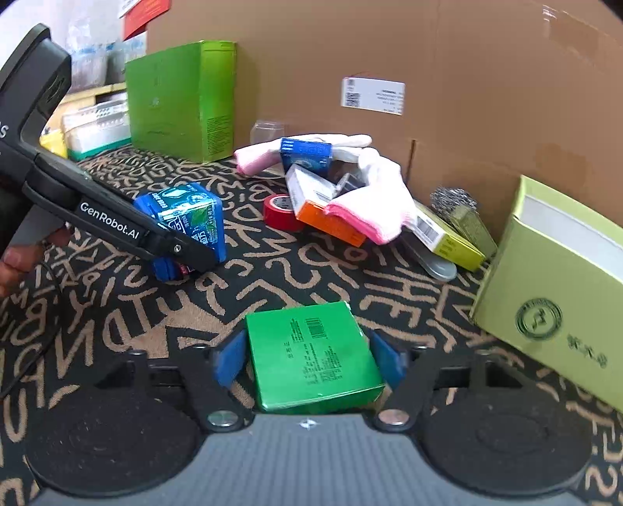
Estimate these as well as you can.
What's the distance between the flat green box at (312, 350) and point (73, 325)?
roughly 6.6 inches
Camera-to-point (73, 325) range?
roughly 5.7 inches
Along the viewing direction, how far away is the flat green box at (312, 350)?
roughly 4.8 inches
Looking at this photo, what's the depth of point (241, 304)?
roughly 7.4 inches
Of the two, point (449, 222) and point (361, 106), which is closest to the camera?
point (449, 222)
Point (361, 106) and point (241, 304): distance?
roughly 10.7 inches
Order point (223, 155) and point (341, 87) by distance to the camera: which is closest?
point (341, 87)
